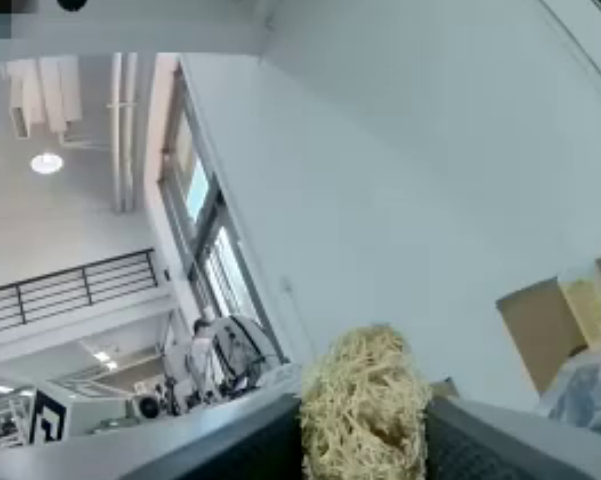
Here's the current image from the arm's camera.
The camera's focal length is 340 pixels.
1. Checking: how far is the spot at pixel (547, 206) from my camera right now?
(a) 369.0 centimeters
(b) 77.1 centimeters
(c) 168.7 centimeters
(b) 77.1 centimeters
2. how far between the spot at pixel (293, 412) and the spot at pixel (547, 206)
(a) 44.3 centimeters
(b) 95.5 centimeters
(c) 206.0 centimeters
(b) 95.5 centimeters
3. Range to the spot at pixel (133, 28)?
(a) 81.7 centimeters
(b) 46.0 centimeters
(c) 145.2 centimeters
(c) 145.2 centimeters
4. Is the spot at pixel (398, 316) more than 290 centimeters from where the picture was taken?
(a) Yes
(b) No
(b) No
